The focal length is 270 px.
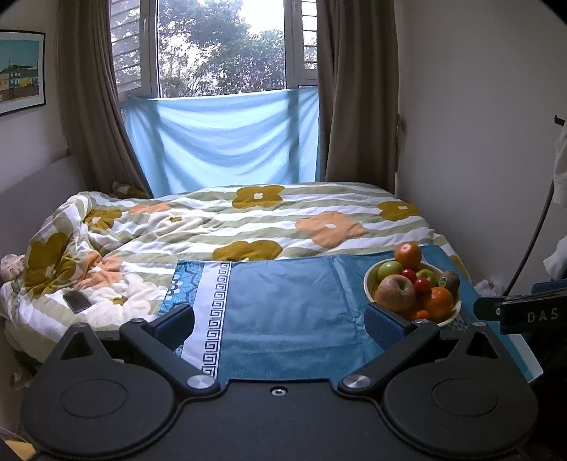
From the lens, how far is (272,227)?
44.27 inches

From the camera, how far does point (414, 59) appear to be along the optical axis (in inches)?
42.57

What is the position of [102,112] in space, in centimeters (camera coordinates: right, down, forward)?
(-114.7, -86.9, 126.1)

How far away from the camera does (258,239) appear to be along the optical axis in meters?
1.04

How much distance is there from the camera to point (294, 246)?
39.24 inches

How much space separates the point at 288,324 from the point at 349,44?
1592 millimetres

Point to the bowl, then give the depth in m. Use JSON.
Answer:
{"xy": [370, 280], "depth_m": 0.496}

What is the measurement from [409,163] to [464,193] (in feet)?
1.68

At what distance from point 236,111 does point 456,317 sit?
1647 mm

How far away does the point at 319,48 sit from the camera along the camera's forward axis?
4.123 feet

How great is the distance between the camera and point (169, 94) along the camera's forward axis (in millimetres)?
1432

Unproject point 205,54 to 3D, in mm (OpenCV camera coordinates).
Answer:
(-482, -1242, 1333)

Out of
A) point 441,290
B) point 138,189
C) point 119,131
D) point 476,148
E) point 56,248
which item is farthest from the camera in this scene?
point 138,189

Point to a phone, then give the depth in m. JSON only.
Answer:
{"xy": [77, 301], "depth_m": 0.722}

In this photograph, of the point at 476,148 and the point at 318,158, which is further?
the point at 318,158

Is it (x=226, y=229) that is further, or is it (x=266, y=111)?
(x=266, y=111)

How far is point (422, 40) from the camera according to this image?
945mm

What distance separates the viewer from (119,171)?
156.0 cm

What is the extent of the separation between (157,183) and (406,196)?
1.70 meters
